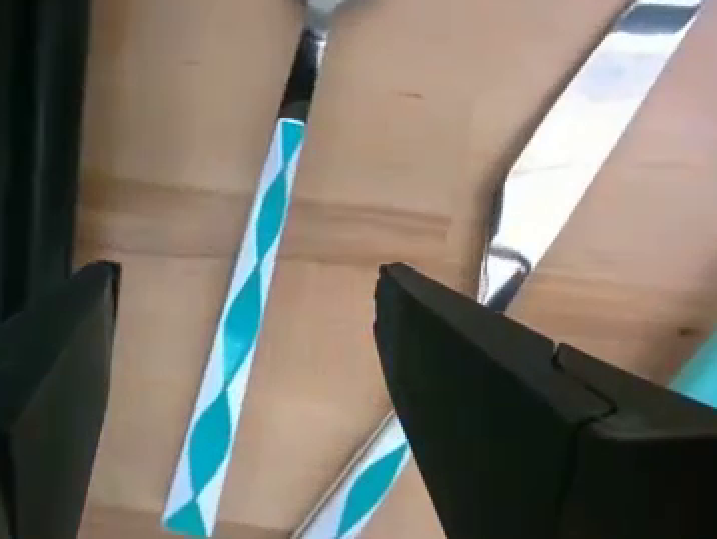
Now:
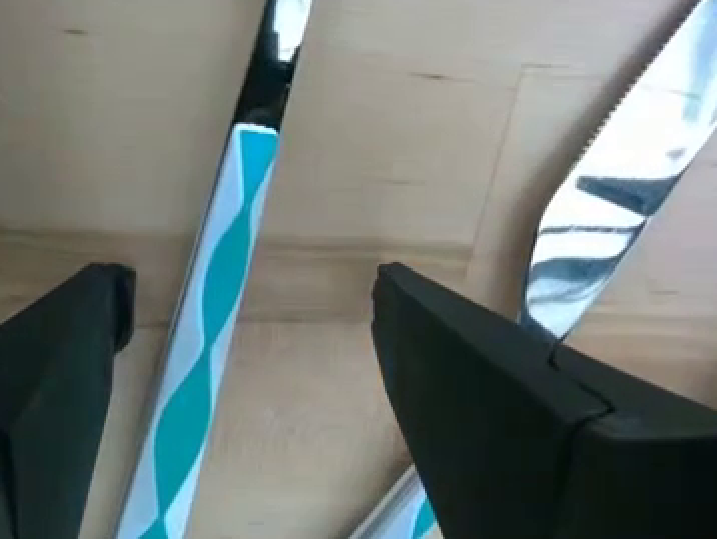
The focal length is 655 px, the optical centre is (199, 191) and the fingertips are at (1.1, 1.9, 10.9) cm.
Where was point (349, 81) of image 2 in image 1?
[355, 96]
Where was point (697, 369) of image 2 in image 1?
[646, 332]
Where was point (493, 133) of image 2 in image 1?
[458, 134]
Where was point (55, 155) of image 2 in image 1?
[173, 137]
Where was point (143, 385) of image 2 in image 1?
[217, 298]
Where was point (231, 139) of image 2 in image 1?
[276, 128]
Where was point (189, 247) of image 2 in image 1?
[251, 202]
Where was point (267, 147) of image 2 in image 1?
[298, 134]
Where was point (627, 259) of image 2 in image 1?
[566, 230]
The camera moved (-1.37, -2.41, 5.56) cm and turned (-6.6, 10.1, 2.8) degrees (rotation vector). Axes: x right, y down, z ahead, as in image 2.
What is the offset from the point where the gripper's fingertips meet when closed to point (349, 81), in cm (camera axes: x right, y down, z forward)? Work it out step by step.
Match in image 1: (355, 96)
Lens distortion: small
Without the rotation = (355, 96) rotated by (6.6, -10.1, -2.8) degrees = (232, 16)
Disparity in x = 232 - 349 = -117 px
Pixels from centre = 232 - 199 = 33 px
Depth = (focal length * move right - pixels from centre * move ahead) / disparity = (655 * (-1.37) - 33 * 5.56) / (-117) = (-897.35 - 183.48) / (-117) = -1080.83 / (-117) = 9.2 cm
Right of the camera = (x - centre x) * depth / focal length = (349 - 199) * 9.2 / 655 = 2.1 cm
Down from the camera = (y - centre y) * depth / focal length = (81 - 191) * 9.2 / 655 = -1.5 cm
From the fingertips = (right, down, depth) - fingertips = (2.1, -1.5, 9.2) - (1.1, 1.9, 10.9) = (1.0, -3.4, -1.7) cm
Between the fingers? no
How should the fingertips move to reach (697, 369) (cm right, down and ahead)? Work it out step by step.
Match in image 1: (646, 332)
Lens distortion: small
Without the rotation = (646, 332) rotated by (6.6, -10.1, -2.8) degrees = (492, 228)
Disparity in x = 492 - 697 = -205 px
Pixels from centre = 492 - 199 = 293 px
Depth = (focal length * move right - pixels from centre * move ahead) / disparity = (655 * (-1.37) - 293 * 5.56) / (-205) = (-897.35 - 1629.08) / (-205) = -2526.43 / (-205) = 12.3 cm
Right of the camera ~ 9.5 cm
Down from the camera ~ 3.4 cm
From the fingertips = (right, down, depth) - fingertips = (9.5, 3.4, 12.3) - (1.1, 1.9, 10.9) = (8.4, 1.5, 1.4) cm
Between the fingers? no
